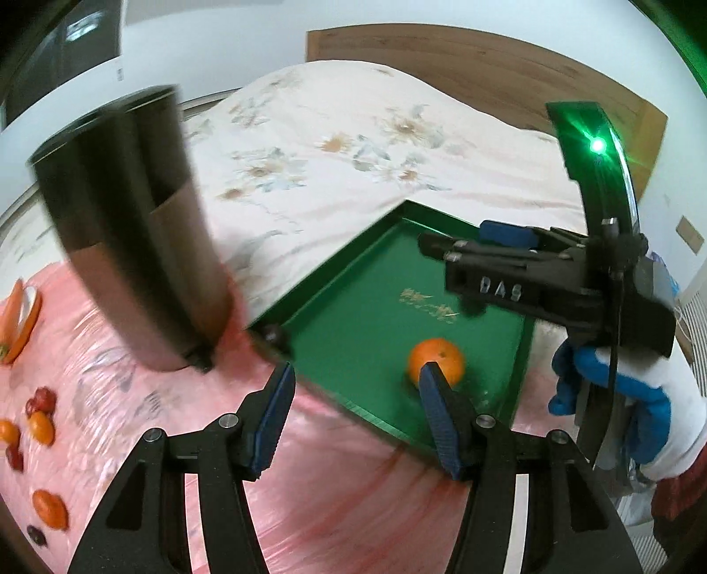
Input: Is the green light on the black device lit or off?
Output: The green light is lit.
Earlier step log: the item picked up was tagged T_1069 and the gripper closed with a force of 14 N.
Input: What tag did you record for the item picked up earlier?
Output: T_1069
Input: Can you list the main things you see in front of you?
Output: I can see a green tray with a round orange item on it, a tall dark container, some small red and orange items, a bed with a floral cover, and a gloved hand holding a black device.
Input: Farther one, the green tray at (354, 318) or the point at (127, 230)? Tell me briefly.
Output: The green tray.
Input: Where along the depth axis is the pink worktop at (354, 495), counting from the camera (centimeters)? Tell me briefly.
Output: Roughly 14.6 centimetres.
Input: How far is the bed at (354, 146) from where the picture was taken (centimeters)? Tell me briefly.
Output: 55.2 centimetres.
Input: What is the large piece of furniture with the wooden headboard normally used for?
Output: Sleeping on
